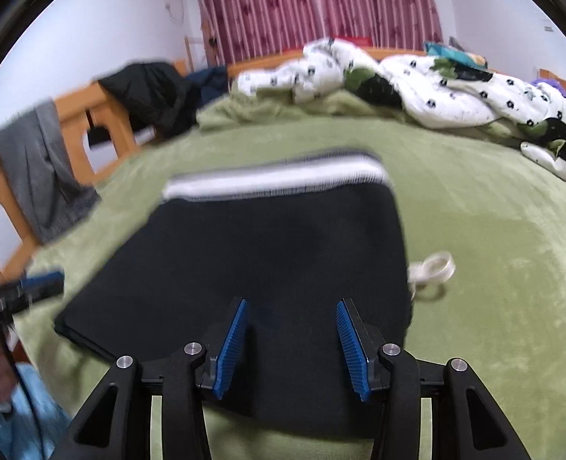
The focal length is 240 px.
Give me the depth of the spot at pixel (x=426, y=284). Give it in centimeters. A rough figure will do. 17cm
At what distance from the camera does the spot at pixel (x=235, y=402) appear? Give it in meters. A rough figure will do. 0.10m
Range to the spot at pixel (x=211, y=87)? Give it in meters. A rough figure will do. 0.94m
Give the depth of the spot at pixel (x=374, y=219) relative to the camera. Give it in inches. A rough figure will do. 7in
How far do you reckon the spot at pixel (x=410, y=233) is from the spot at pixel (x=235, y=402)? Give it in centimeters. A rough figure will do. 22cm
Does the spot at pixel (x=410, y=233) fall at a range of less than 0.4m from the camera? Yes
